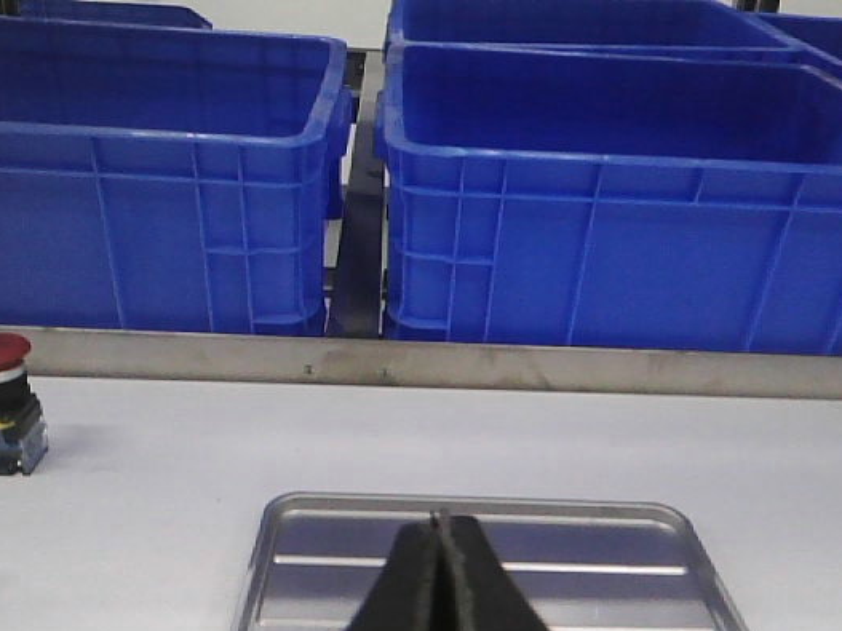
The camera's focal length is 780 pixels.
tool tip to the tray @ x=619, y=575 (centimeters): 31.8
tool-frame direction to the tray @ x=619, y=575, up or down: down
